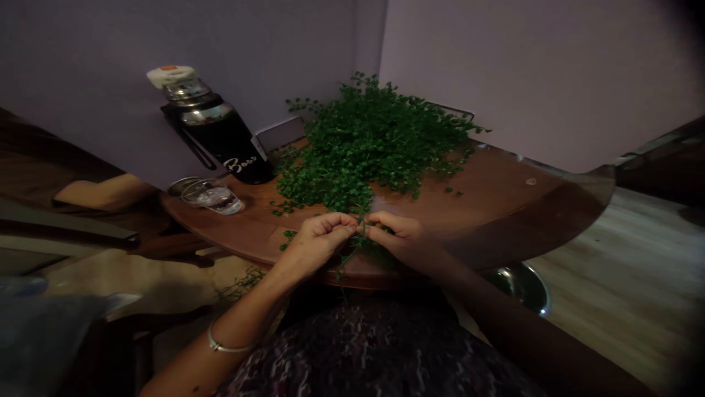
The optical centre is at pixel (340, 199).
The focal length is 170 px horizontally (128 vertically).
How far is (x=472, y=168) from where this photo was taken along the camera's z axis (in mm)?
392

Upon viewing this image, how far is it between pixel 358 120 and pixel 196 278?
140.6 cm

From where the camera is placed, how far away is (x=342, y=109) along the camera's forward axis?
0.39 meters

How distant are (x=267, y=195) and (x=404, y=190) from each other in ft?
0.98

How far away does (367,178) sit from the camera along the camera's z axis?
37.0 cm

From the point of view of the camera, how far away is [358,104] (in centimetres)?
38.9

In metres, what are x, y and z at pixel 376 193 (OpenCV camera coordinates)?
(0.076, -0.018, 0.366)

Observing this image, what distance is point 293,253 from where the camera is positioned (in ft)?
0.58

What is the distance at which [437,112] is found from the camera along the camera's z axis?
415 millimetres

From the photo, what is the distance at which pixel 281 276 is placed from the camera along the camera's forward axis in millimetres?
172

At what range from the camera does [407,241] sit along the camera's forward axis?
0.614ft

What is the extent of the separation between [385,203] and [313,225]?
0.19 meters

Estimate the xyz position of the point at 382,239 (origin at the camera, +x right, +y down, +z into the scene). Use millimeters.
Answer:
(49, 62, 203)

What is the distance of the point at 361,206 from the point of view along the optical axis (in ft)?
0.97

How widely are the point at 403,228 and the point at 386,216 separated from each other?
0.082 feet

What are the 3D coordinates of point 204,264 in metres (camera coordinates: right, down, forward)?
(-0.828, 0.527, 1.044)

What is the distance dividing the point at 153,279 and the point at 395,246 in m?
1.53
